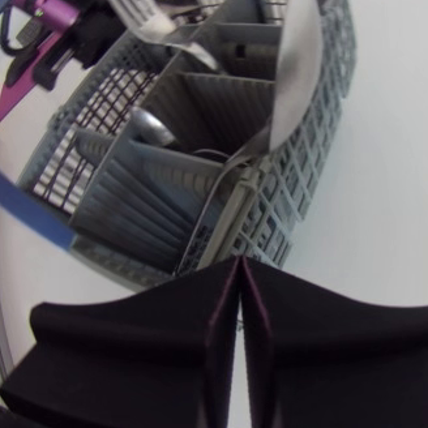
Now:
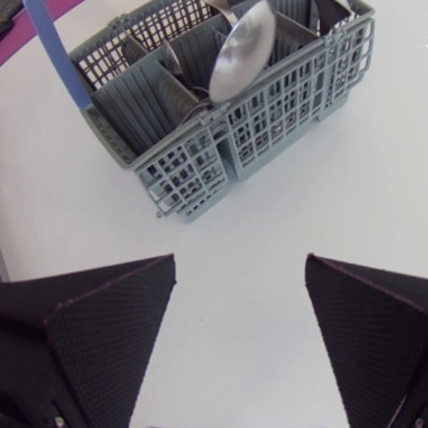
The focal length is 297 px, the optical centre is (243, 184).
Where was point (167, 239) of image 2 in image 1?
hidden
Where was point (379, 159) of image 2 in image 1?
[410, 273]
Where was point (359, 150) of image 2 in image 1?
[386, 260]
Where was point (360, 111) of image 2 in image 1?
[396, 198]
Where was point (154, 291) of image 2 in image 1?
on the gripper
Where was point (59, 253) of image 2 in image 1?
hidden
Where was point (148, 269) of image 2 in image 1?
on the gripper
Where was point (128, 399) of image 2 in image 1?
on the gripper
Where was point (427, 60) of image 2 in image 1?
out of view
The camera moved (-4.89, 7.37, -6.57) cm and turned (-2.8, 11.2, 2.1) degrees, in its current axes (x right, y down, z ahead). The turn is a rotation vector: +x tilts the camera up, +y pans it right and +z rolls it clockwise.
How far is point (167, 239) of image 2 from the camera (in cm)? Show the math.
Same point in image 1: hidden, so can't triangulate
Depth ≈ 25.5 cm
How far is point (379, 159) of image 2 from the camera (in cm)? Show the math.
Same point in image 1: (410, 273)
Lens distortion: too large to triangulate
Depth ≈ 26.6 cm
